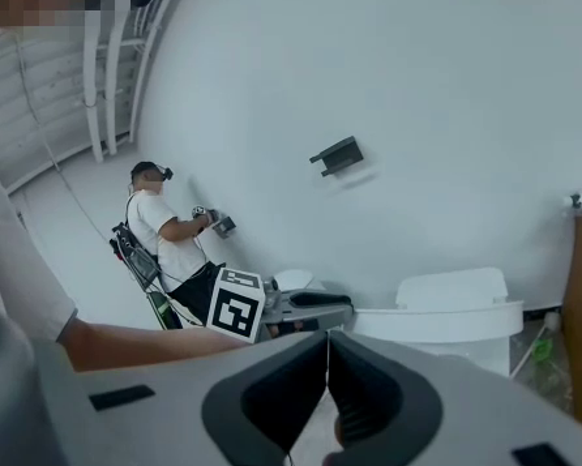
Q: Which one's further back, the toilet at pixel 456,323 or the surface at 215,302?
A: the toilet at pixel 456,323
